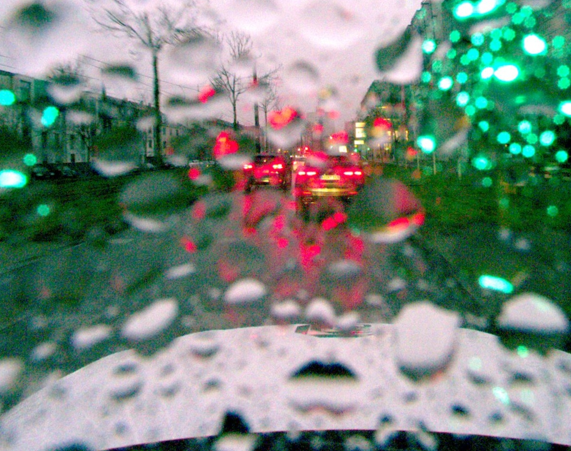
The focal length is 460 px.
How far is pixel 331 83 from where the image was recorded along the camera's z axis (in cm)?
4699

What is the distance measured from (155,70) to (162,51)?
8.23 feet

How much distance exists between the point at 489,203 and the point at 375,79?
3748 centimetres

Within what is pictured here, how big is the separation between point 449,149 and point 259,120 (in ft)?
99.2

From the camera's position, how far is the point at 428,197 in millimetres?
14194

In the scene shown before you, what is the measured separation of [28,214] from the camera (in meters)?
13.4

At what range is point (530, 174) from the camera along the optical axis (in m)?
12.9

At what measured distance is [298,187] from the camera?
38.2 ft

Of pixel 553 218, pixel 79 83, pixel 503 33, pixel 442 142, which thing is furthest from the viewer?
pixel 442 142

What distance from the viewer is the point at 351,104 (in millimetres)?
47298

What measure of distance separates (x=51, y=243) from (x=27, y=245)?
0.50 metres

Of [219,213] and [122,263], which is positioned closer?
[122,263]

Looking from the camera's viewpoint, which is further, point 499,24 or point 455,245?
point 455,245

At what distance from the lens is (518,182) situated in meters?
13.6

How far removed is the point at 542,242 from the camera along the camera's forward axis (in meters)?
7.17

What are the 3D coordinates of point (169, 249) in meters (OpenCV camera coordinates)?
(-1.88, 0.34, 8.10)

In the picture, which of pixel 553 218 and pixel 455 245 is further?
pixel 553 218

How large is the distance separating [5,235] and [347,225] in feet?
23.5

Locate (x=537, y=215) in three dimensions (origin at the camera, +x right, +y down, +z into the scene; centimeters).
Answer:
(537, -19, 952)

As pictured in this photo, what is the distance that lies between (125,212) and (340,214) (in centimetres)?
543

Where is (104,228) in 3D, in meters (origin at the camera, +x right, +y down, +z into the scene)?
(-3.55, 0.00, 9.77)

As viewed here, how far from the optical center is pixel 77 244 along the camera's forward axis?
9.15 metres

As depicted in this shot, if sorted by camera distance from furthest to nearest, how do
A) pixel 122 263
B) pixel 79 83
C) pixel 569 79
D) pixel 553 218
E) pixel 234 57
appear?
pixel 569 79
pixel 79 83
pixel 234 57
pixel 553 218
pixel 122 263
